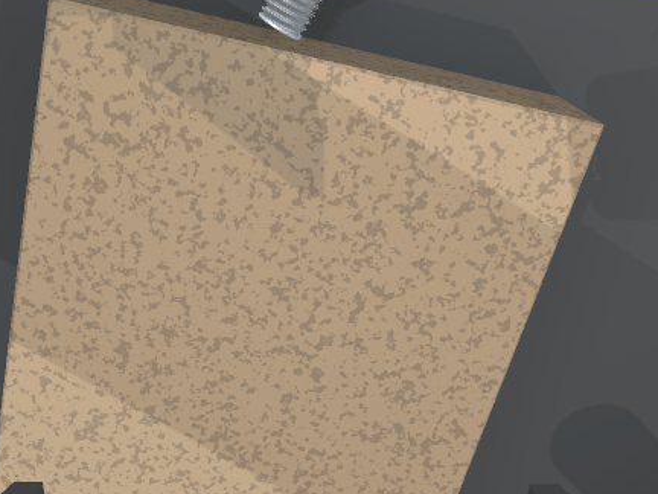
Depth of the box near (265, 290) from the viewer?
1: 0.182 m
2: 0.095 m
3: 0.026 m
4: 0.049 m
1

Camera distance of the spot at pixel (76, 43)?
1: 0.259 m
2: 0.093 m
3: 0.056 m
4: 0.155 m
4

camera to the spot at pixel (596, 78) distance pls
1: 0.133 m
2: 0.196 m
2

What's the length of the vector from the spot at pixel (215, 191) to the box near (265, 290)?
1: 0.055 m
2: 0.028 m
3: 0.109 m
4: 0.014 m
2

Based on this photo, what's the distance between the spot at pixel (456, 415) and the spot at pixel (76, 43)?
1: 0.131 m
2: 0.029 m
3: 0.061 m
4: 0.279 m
1

